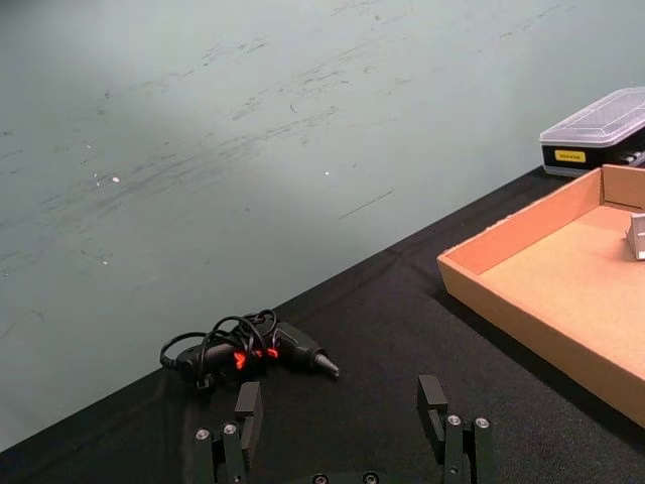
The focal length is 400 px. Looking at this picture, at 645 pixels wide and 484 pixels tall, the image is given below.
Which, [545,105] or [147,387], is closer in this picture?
[147,387]

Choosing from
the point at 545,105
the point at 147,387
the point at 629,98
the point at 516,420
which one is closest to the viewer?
the point at 516,420

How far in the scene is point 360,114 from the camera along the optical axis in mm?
707

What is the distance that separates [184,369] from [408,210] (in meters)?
0.565

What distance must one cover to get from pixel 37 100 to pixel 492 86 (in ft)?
2.534

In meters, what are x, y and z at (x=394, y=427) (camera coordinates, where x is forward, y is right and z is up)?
(0.267, 0.048, -0.129)

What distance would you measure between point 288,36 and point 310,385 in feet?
1.777

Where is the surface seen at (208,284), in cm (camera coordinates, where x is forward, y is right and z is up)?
(71.8, -20.9, -8.8)

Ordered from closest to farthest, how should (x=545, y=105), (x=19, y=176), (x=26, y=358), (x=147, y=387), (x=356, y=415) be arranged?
(x=356, y=415), (x=147, y=387), (x=19, y=176), (x=26, y=358), (x=545, y=105)

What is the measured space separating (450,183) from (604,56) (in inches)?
16.68

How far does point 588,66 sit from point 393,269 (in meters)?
0.723

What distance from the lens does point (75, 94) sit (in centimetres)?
57.5

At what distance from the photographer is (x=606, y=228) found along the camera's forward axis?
36.2 centimetres

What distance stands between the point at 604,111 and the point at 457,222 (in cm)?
22.9

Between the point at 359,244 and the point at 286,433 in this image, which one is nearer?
the point at 286,433

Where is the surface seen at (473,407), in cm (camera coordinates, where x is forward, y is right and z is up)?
(25.8, 9.7, -11.2)

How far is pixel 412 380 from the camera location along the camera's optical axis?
0.295m

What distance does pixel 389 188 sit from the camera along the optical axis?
76.8 cm

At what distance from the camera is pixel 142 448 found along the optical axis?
1.094 ft

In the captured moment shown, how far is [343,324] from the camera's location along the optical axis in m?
0.385

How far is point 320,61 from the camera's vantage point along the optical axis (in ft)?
2.167

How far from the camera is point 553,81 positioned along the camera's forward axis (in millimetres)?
806

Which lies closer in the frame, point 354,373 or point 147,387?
point 354,373
